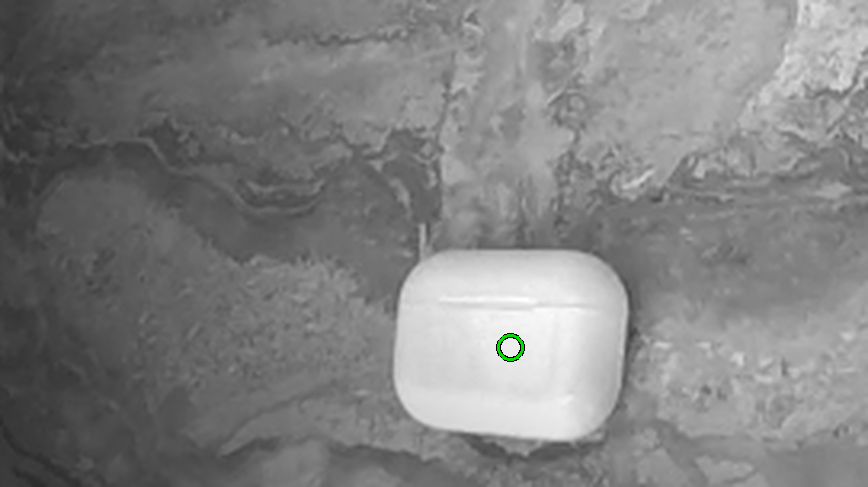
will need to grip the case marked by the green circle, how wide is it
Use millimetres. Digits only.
57
